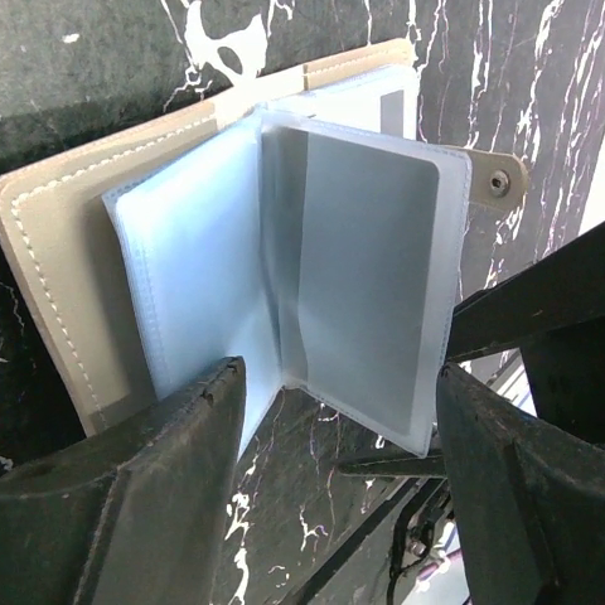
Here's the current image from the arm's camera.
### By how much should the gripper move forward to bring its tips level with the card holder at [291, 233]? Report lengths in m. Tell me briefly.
0.031m more.

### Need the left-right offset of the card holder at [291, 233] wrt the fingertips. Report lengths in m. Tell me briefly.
Approximately 0.013m to the left.

